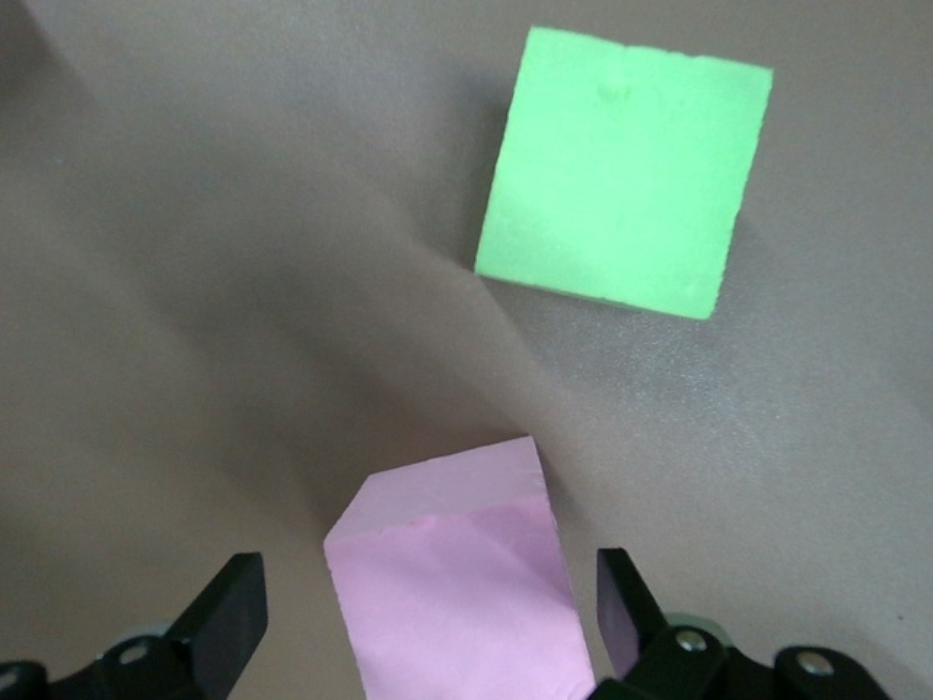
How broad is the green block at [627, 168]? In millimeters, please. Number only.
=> 59
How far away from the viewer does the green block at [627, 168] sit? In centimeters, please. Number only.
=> 13.4
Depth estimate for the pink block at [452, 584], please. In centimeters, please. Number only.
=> 14.3
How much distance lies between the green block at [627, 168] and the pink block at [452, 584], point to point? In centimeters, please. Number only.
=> 11.2
